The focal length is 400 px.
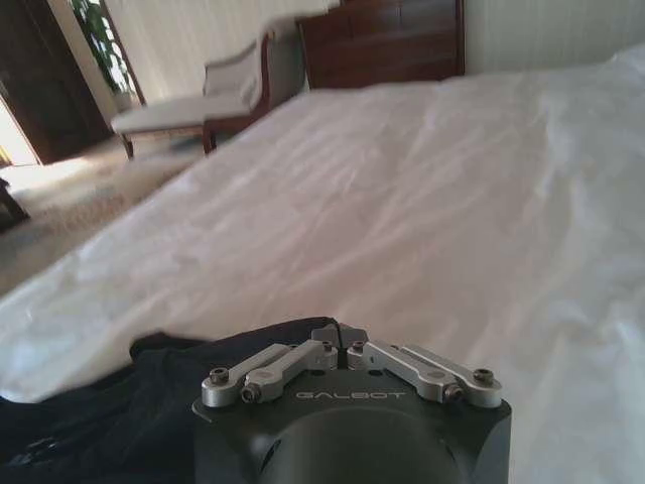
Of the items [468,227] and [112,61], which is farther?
[112,61]

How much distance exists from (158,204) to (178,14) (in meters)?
3.485

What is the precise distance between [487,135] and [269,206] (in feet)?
1.650

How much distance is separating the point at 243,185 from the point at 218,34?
10.762 ft

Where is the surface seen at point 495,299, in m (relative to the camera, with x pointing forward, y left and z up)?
(0.455, -0.204, -0.064)

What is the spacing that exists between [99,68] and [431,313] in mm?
5358

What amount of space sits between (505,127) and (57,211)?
3.113 meters

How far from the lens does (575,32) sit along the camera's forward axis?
8.976 ft

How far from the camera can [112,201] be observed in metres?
2.877

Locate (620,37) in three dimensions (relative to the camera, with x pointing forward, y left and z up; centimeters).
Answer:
(267.7, -205.3, 140.8)

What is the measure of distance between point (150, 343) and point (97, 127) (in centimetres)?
502.6

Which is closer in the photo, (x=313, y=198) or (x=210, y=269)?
(x=210, y=269)

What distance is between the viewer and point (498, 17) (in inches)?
111.44

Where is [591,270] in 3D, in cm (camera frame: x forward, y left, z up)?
(45.9, -31.9, -3.1)

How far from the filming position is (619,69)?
1.139 metres

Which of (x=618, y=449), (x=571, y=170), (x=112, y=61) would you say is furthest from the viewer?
(x=112, y=61)

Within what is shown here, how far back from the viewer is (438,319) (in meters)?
0.447

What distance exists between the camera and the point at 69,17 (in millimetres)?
4218

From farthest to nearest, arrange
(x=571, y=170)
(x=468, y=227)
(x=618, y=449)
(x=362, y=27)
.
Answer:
1. (x=362, y=27)
2. (x=571, y=170)
3. (x=468, y=227)
4. (x=618, y=449)

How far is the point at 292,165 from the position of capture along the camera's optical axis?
94.7cm

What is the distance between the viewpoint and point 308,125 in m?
1.211

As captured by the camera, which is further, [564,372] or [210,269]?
[210,269]

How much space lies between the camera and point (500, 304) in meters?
0.449
